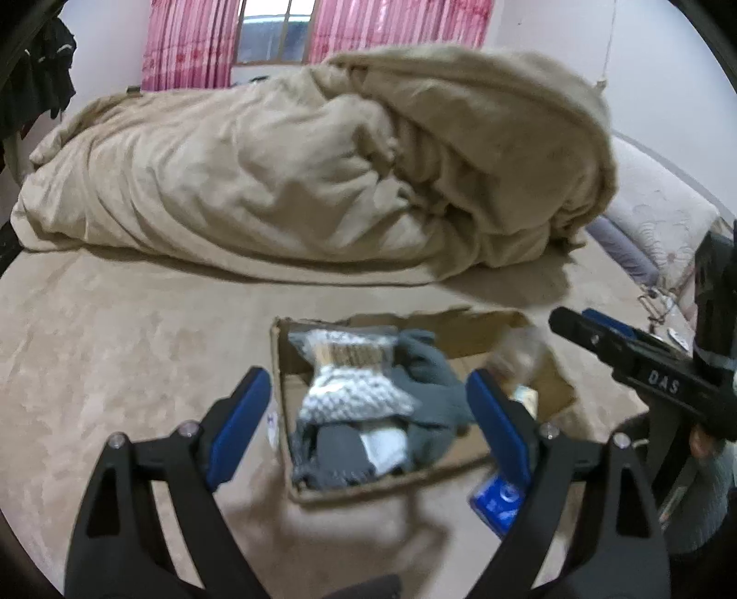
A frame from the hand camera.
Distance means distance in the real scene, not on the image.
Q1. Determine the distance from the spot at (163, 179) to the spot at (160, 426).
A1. approximately 0.281 m

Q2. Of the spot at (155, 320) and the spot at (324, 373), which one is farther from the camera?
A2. the spot at (155, 320)

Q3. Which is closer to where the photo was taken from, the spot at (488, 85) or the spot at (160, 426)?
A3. the spot at (160, 426)

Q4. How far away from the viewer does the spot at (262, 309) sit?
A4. approximately 0.294 m

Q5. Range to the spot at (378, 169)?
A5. approximately 0.320 m

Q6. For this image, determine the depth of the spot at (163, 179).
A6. approximately 0.261 m

